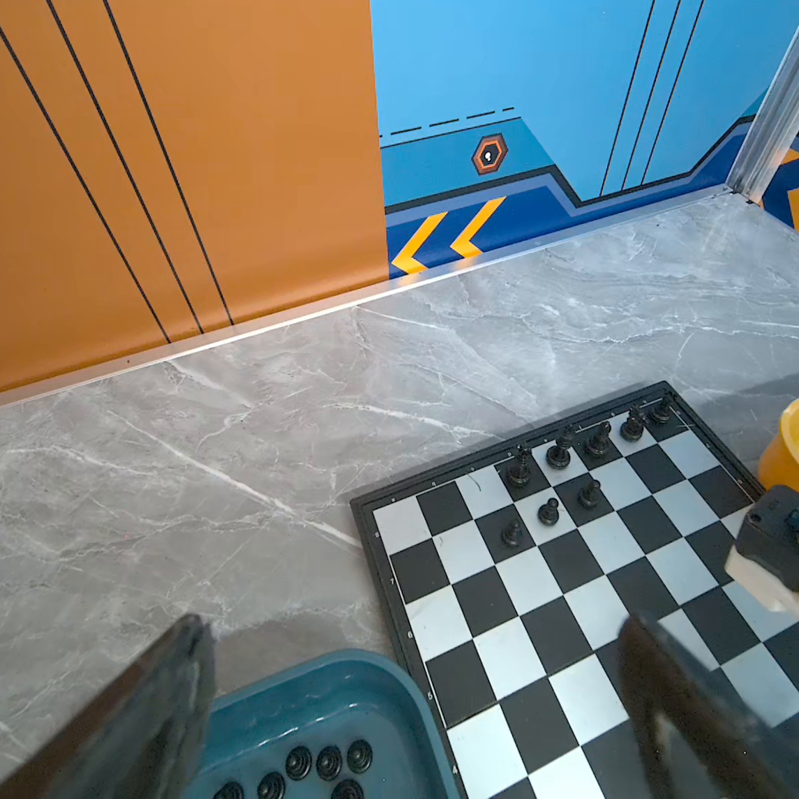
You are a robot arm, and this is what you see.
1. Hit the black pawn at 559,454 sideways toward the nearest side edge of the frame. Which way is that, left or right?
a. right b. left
a. right
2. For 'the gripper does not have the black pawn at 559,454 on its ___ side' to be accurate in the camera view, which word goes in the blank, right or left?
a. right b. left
b. left
